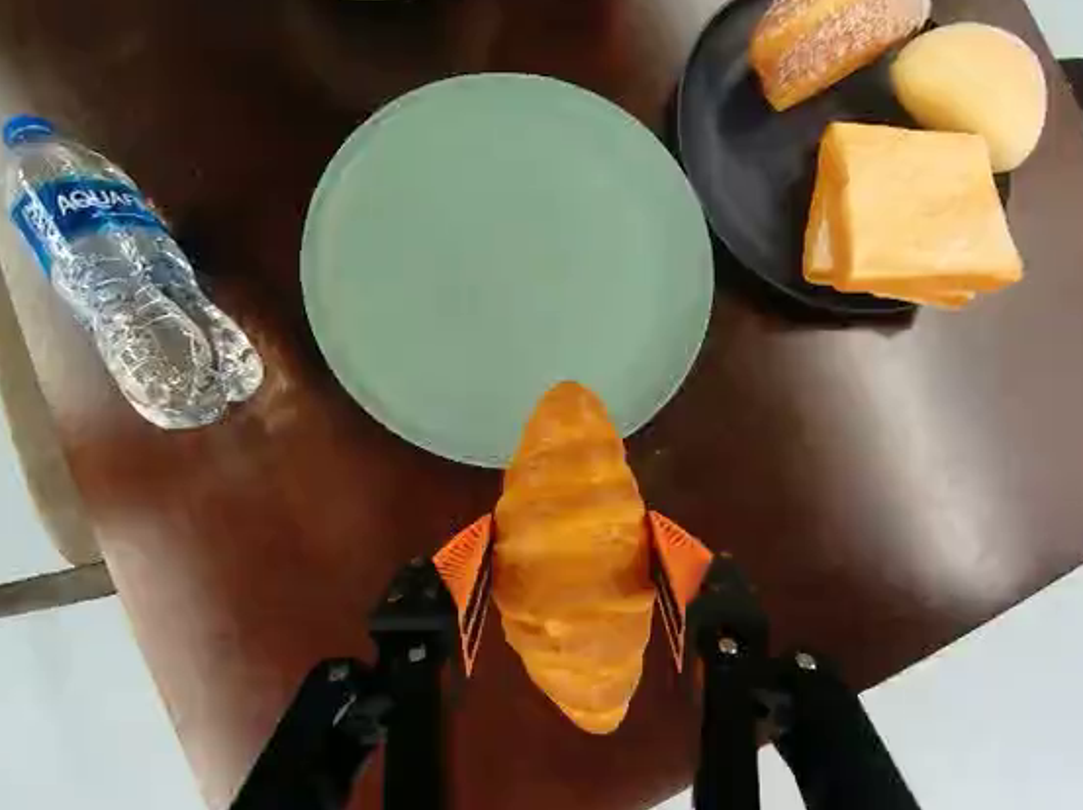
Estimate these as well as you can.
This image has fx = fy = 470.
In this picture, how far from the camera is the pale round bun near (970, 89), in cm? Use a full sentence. The pale round bun near (970, 89) sits 29.5cm from the camera.
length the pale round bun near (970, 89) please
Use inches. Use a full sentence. The real-world length of the pale round bun near (970, 89) comes to approximately 4.1in.
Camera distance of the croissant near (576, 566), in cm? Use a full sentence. The distance between the lens and the croissant near (576, 566) is 16.7cm.
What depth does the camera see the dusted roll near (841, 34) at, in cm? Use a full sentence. The dusted roll near (841, 34) has a depth from the camera of 28.4cm.
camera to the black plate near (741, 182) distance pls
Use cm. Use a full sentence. The estimated depth of the black plate near (741, 182) from the camera is 32.7cm.
